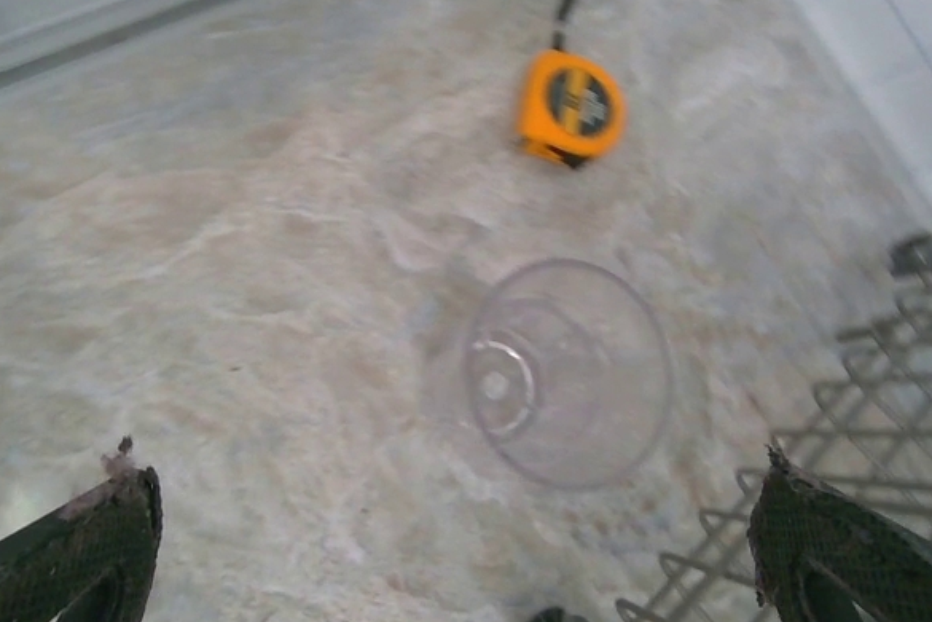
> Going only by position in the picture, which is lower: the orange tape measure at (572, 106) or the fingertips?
The fingertips
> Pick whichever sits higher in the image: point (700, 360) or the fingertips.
Point (700, 360)
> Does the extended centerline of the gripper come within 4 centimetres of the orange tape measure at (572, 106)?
No
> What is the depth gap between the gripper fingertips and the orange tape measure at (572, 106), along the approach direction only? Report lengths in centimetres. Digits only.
27.5
